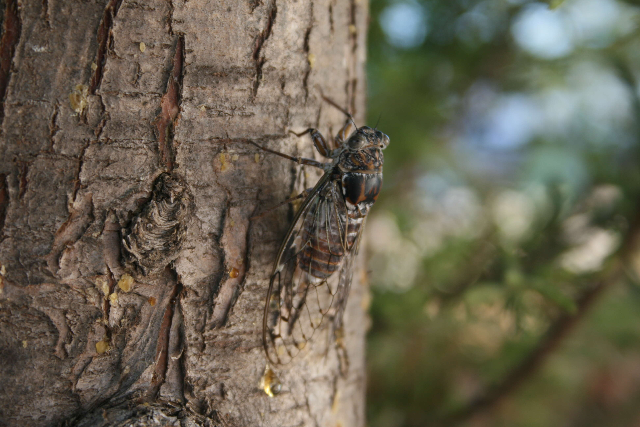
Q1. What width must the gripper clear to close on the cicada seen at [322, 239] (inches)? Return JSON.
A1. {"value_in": 0.5}

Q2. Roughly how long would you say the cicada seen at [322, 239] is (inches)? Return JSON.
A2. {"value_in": 1.6}

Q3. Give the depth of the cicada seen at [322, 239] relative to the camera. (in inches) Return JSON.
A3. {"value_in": 3.7}

